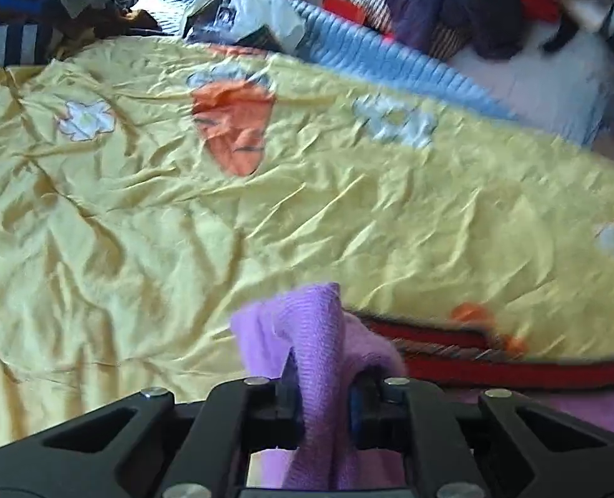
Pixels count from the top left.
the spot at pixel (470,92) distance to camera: 591 millimeters
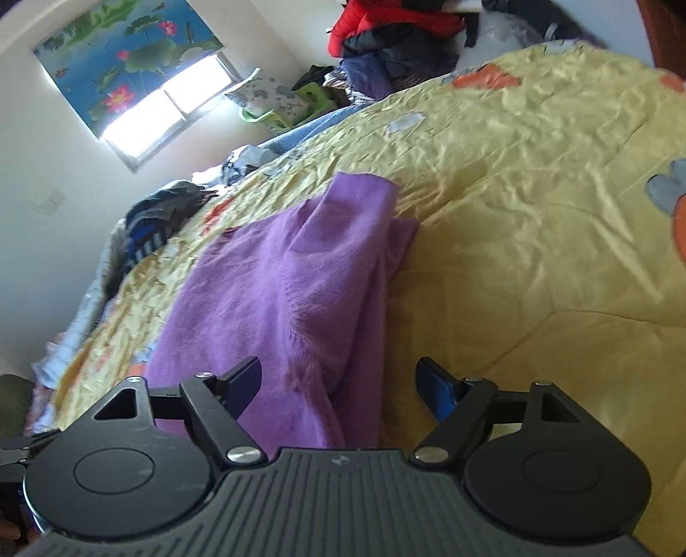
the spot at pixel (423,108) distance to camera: 409 millimeters
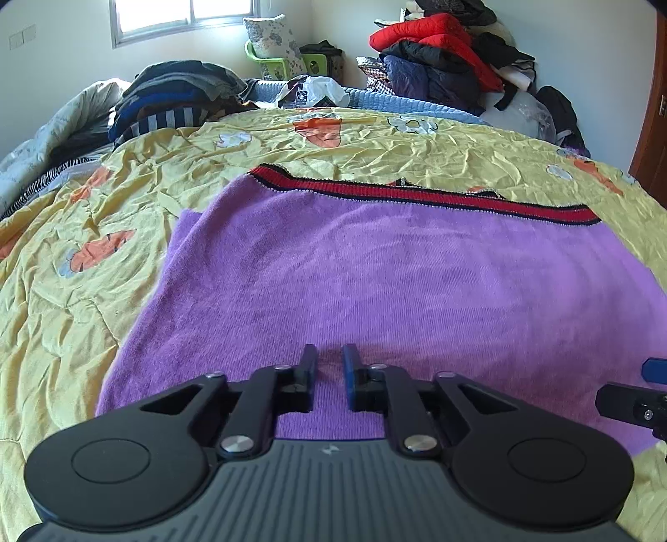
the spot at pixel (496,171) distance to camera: 402 millimeters
